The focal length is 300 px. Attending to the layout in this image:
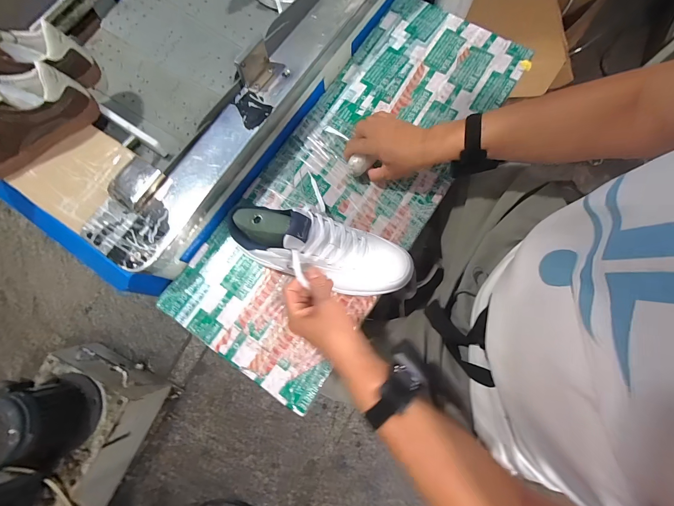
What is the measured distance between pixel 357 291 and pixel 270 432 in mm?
889

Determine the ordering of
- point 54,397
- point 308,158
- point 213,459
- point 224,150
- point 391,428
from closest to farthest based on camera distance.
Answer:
point 391,428 → point 224,150 → point 308,158 → point 54,397 → point 213,459

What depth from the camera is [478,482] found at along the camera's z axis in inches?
11.63

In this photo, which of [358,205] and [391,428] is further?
[358,205]

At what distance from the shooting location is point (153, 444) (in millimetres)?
1096

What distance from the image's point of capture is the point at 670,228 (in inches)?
8.32

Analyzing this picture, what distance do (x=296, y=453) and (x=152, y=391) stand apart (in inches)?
21.25

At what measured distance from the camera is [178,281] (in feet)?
1.776

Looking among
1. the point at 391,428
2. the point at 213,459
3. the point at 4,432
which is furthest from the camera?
the point at 213,459

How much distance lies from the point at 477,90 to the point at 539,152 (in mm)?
282

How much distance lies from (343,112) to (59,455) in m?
1.182

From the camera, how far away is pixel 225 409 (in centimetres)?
112.4

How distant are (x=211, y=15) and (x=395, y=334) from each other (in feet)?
2.469

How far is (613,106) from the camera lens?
0.338m

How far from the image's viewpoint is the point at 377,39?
2.117 feet

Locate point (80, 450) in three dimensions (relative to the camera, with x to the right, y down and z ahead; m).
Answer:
(-0.738, 0.568, 0.876)

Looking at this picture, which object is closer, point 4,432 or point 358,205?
point 358,205

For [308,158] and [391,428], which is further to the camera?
[308,158]

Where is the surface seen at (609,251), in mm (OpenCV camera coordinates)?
(236, -1, 263)

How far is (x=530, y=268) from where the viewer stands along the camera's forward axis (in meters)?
0.368

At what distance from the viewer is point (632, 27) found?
145.3cm

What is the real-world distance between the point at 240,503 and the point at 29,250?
1.326m

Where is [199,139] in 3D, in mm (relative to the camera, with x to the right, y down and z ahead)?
(-237, -195, 522)
